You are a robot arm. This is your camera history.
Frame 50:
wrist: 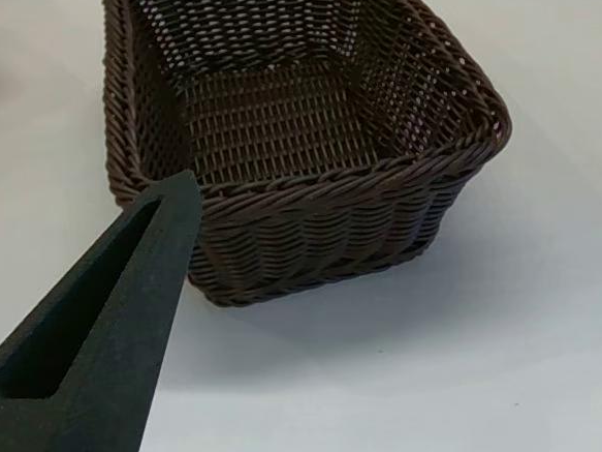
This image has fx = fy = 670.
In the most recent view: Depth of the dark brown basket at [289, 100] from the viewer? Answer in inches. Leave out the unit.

20.5

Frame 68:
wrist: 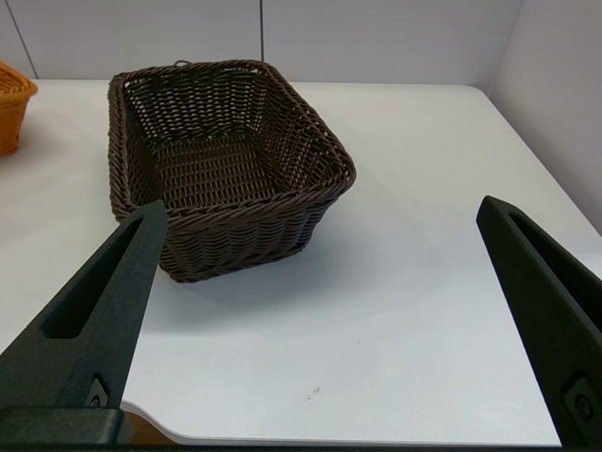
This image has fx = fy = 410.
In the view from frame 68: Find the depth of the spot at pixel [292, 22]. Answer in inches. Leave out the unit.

26.0

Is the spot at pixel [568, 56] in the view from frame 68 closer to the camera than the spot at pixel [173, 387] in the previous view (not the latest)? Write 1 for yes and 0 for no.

0

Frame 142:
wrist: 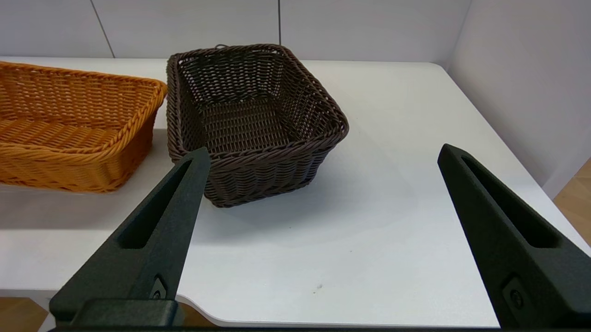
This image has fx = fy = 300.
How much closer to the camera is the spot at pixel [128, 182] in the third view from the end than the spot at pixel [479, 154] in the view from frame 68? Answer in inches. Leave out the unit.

8.6

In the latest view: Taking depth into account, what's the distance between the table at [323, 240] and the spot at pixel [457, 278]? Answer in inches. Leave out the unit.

5.3

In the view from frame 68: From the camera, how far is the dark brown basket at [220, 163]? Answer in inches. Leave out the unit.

19.8

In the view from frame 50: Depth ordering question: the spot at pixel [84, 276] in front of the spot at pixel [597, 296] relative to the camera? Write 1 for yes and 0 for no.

1

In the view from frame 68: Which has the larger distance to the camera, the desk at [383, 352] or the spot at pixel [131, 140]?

spot at pixel [131, 140]

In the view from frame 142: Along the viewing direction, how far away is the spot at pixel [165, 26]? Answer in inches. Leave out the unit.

26.8

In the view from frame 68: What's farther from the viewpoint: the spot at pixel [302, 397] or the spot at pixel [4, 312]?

spot at pixel [4, 312]

